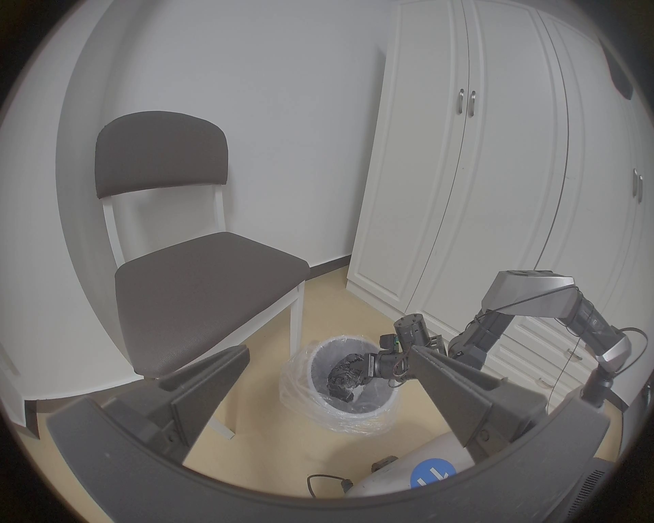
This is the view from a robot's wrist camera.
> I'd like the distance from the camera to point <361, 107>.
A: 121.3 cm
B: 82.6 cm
B
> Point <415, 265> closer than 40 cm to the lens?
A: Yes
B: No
B
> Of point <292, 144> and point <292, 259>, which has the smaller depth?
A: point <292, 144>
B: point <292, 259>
B
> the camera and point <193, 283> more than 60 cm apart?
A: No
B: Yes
A
